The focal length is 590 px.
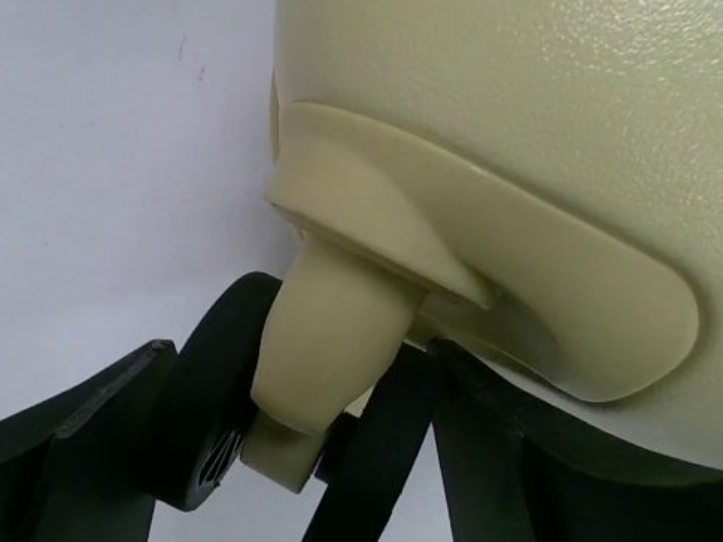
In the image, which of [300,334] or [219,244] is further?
[219,244]

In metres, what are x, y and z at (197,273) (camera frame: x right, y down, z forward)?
(-0.082, 0.001, 0.282)

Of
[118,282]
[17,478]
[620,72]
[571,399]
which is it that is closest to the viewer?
[17,478]

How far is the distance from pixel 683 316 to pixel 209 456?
3.67 inches

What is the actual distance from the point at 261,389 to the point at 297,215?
3.6 centimetres

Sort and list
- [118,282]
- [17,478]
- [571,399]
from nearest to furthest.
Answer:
[17,478], [571,399], [118,282]

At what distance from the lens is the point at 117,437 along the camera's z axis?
0.101m

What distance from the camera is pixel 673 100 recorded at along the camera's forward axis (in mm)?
88

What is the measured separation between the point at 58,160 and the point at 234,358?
21.7cm

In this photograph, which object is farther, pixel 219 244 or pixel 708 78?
pixel 219 244

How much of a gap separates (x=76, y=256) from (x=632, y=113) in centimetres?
26.5

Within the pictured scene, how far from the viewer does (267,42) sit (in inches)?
11.23

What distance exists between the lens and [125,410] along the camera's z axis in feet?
0.344

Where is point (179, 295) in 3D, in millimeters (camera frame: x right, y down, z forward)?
(-91, 12, 282)

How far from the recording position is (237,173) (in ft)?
0.931

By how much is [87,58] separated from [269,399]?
0.804ft

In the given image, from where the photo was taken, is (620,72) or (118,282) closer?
(620,72)

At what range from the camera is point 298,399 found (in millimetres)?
112

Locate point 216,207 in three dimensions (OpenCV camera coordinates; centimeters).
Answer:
(-7.3, -3.2, 28.3)

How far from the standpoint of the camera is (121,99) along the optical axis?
0.281 meters

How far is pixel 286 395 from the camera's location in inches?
4.41

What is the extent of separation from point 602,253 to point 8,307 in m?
0.284

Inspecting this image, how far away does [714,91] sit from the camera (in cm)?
8.7
